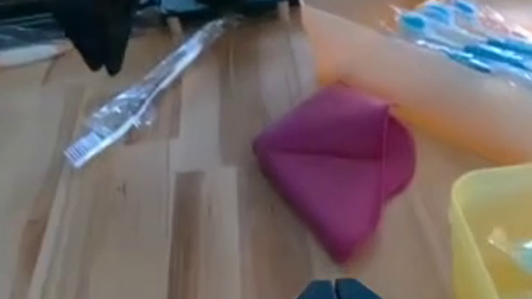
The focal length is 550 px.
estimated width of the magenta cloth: 94mm
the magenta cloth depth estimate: 372mm
